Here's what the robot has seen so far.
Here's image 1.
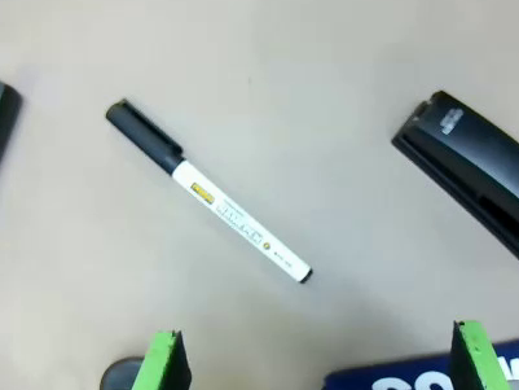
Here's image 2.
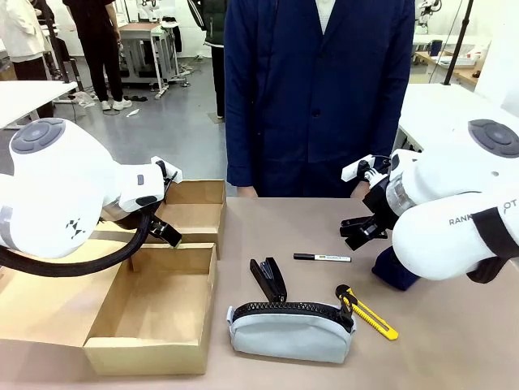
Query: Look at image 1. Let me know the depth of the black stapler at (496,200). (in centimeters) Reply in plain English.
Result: I'd estimate 22.9 centimetres.
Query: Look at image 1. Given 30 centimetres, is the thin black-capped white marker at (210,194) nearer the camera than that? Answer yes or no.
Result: Yes.
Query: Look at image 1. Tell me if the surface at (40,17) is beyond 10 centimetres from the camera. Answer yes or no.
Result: Yes.
